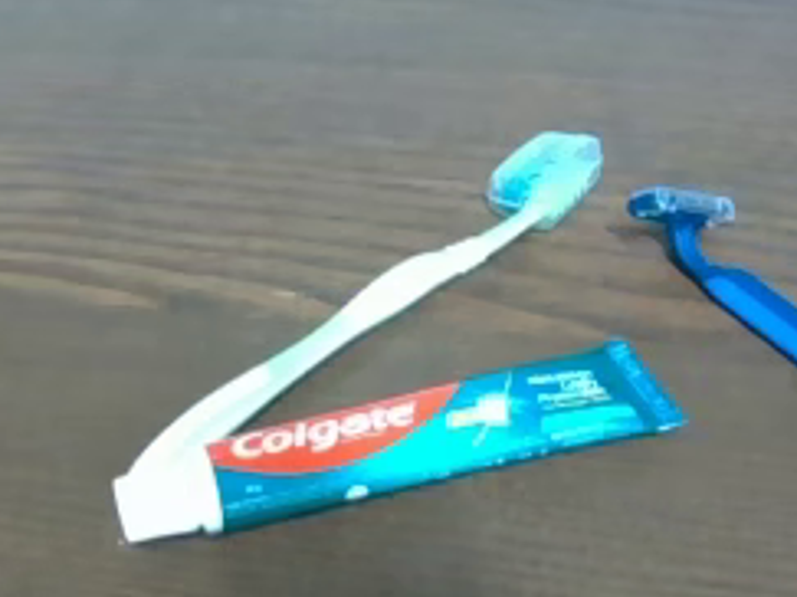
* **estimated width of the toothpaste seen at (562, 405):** 0.9in.
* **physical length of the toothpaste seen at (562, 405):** 5.6in.
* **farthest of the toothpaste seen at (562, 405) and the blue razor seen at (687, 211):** The blue razor.
